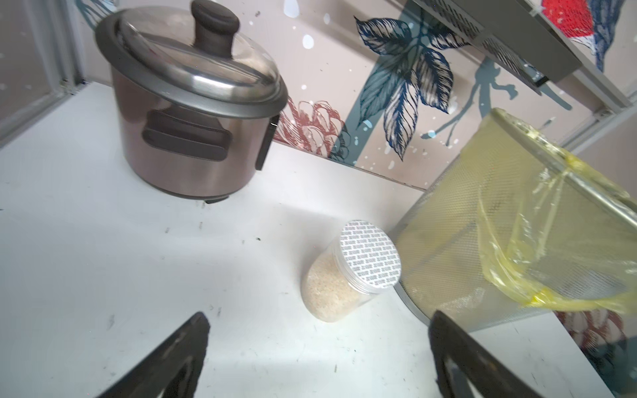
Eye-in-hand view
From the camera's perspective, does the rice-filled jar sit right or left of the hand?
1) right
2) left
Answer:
1
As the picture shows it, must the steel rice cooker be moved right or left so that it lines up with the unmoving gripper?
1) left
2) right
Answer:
2
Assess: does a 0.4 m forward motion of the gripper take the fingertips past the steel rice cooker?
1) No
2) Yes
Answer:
2
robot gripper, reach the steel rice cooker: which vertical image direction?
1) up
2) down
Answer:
1
